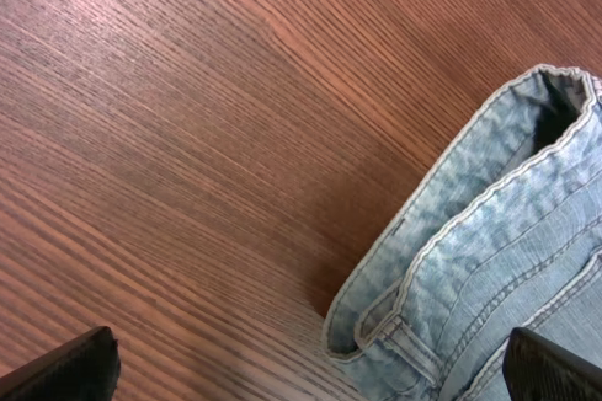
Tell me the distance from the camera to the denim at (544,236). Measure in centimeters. 22.4 cm.
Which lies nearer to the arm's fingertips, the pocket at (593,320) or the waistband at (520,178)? The waistband.
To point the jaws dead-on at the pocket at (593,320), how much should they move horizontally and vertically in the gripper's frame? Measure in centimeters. Right by 18.1 cm and down by 10.6 cm.
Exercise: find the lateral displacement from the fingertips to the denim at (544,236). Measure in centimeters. Right by 13.0 cm.
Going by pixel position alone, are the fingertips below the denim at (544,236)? Yes.
